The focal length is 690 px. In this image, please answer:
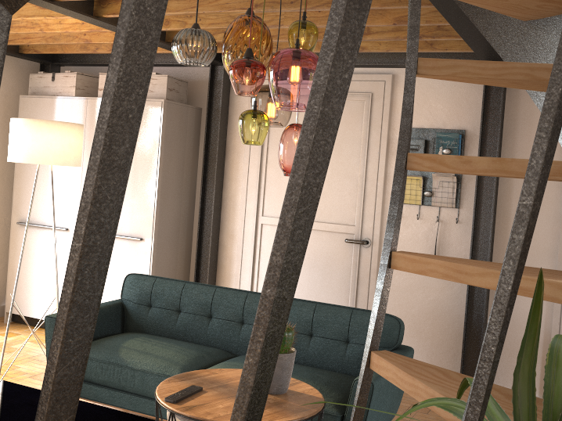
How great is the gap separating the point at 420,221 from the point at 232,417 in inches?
182

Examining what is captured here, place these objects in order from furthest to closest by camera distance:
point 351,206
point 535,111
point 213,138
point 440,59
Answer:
point 213,138 > point 351,206 > point 535,111 > point 440,59

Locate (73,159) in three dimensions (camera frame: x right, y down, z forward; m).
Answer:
(-1.33, -0.33, 4.43)

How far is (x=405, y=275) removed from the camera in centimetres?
519

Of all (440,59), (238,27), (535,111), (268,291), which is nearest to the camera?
(268,291)

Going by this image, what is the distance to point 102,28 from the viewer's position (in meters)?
4.71

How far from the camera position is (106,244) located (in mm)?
686

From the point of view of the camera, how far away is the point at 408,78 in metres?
1.63

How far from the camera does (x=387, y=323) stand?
3.78 metres

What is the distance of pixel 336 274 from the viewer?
5.41m

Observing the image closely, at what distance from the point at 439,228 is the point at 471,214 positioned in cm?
25

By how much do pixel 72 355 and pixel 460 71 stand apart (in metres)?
1.21

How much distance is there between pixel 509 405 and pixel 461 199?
3.87m

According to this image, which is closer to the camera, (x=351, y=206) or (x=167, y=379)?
(x=167, y=379)

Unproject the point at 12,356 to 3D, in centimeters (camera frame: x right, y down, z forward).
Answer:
(-198, 107, 515)

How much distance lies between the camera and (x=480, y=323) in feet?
16.0

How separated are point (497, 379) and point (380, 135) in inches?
76.5

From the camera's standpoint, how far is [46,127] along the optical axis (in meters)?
4.29

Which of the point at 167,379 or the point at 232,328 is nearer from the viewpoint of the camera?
the point at 167,379

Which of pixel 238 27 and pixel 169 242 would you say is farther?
pixel 169 242

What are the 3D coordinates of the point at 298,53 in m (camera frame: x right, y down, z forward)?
(0.07, -0.62, 2.73)

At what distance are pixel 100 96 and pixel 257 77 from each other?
11.0ft

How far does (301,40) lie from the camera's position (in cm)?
287
